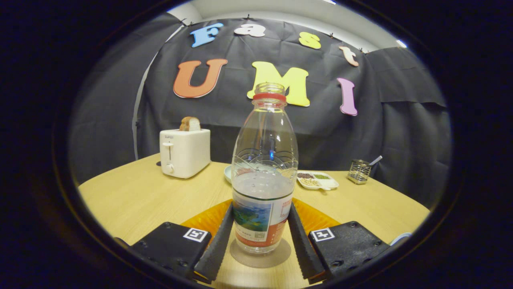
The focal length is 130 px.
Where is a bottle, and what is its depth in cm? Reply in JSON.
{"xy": [266, 157], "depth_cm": 9.8}
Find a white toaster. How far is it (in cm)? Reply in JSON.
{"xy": [184, 145], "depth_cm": 33.7}
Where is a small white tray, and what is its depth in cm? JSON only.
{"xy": [328, 184], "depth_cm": 41.6}
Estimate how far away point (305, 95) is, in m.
0.625
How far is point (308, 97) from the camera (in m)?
0.627
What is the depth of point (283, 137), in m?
0.102
